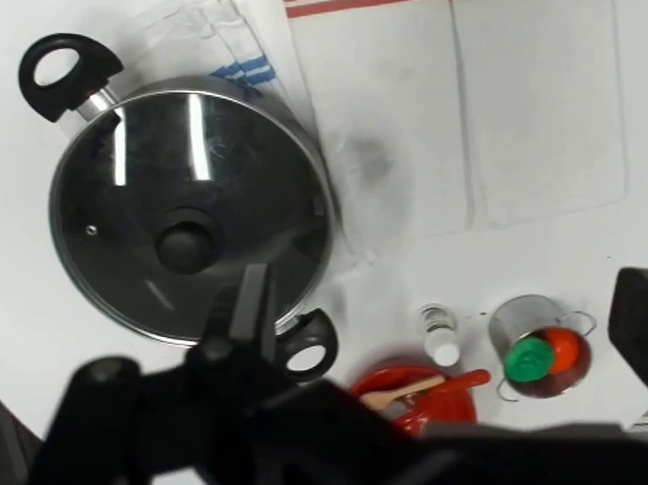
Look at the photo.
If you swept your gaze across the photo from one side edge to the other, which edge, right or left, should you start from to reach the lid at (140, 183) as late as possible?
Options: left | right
right

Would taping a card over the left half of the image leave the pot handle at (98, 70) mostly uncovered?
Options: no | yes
no

